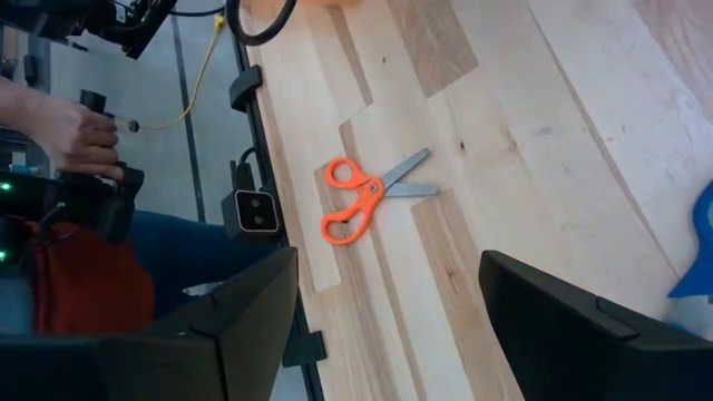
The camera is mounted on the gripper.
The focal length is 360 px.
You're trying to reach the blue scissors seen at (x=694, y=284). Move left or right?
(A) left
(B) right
B

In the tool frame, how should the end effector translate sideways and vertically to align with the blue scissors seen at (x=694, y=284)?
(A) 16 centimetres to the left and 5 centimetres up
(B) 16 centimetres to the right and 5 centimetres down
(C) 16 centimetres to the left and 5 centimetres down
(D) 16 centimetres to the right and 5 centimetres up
B

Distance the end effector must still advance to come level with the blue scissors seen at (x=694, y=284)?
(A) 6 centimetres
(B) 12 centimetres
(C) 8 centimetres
A

